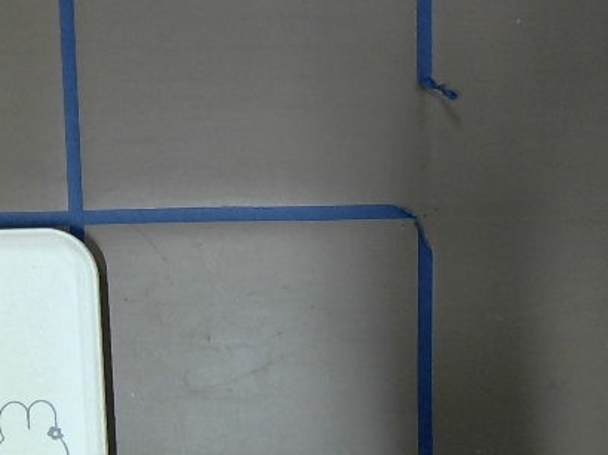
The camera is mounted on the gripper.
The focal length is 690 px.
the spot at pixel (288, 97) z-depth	18.4 in.
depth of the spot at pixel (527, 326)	18.5 in.
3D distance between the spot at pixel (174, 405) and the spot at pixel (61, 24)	10.8 in.
